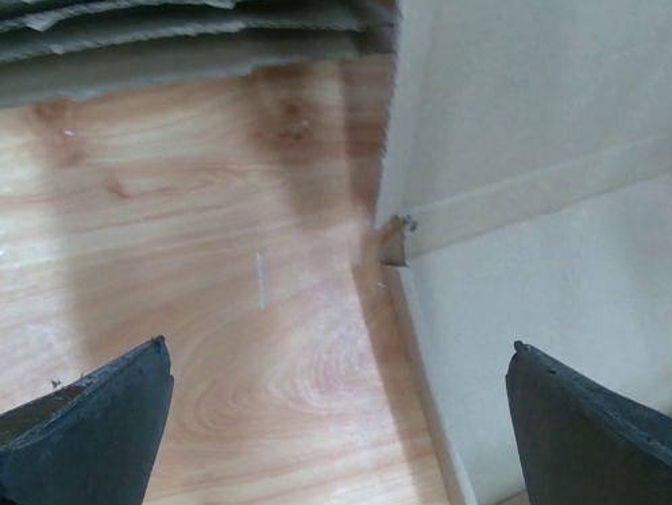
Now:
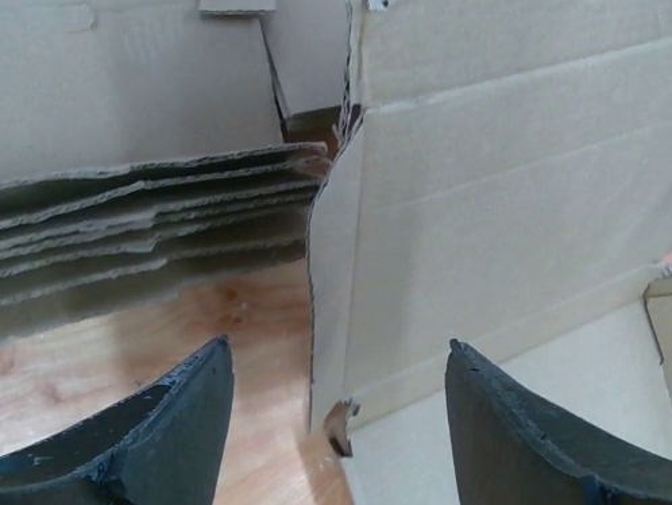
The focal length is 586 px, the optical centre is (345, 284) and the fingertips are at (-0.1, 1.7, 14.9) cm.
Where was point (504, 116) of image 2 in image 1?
out of view
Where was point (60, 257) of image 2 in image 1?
out of view
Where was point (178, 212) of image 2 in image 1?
out of view
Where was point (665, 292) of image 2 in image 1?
out of view
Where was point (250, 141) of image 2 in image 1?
out of view
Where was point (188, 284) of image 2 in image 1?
[261, 63]
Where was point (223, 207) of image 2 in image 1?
out of view
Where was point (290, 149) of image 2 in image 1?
out of view
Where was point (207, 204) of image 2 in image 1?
out of view
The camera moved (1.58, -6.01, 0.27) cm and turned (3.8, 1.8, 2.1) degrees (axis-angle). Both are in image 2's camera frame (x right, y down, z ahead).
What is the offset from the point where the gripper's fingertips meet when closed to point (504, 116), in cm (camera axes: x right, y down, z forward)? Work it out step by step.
Match in image 1: out of view, so can't triangulate
Depth by eye ≈ 16.4 cm
Right of the camera = (x - centre x) × depth / focal length = (504 - 345) × 16.4 / 586 = 4.4 cm
Down from the camera = (y - centre y) × depth / focal length = (116 - 284) × 16.4 / 586 = -4.7 cm
Offset = (right, down, depth) - fingertips = (4.4, -4.7, 16.4) - (-0.1, 1.7, 14.9) = (4.5, -6.4, 1.5) cm
Would closing now pinch that exact spot? no
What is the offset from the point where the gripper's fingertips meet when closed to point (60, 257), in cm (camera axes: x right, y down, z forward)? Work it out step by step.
Match in image 1: out of view, so can't triangulate
Depth by eye ≈ 16.4 cm
Right of the camera = (x - centre x) × depth / focal length = (60 - 345) × 16.4 / 586 = -8.0 cm
Down from the camera = (y - centre y) × depth / focal length = (257 - 284) × 16.4 / 586 = -0.8 cm
Offset = (right, down, depth) - fingertips = (-8.0, -0.8, 16.4) - (-0.1, 1.7, 14.9) = (-7.9, -2.5, 1.5) cm
Would closing now pinch that exact spot? no
